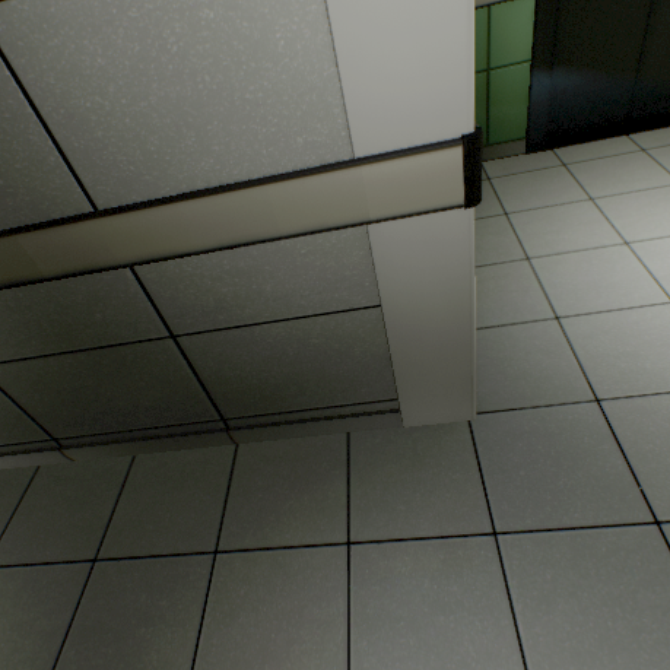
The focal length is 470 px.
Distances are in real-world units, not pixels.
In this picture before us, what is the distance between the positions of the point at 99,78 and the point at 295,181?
0.50 metres

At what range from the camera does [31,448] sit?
2.16 m

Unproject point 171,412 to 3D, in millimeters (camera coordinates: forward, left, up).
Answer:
(1948, 686, -327)

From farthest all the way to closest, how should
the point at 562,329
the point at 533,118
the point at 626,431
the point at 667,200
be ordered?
1. the point at 533,118
2. the point at 667,200
3. the point at 562,329
4. the point at 626,431

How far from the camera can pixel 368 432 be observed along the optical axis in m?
1.96

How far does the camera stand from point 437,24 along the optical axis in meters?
1.00

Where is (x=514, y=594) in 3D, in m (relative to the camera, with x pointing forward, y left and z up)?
(1.42, -0.55, -0.80)

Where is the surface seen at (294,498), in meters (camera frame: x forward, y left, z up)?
(1.81, 0.16, -0.64)

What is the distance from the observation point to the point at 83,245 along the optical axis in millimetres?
1355

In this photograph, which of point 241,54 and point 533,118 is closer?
point 241,54

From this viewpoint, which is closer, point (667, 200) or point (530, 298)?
point (530, 298)

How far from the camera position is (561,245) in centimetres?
261

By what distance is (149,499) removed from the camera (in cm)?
194

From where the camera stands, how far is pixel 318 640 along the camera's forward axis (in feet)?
4.70

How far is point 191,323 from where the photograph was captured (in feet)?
5.28

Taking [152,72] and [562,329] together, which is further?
[562,329]

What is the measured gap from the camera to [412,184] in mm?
1210

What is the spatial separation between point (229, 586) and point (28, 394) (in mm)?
1120

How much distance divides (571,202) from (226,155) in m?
2.44

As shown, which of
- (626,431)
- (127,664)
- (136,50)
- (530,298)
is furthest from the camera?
(530,298)

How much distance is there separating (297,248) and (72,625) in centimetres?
154

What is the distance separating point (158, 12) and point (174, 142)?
27 centimetres

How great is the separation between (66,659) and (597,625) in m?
1.69
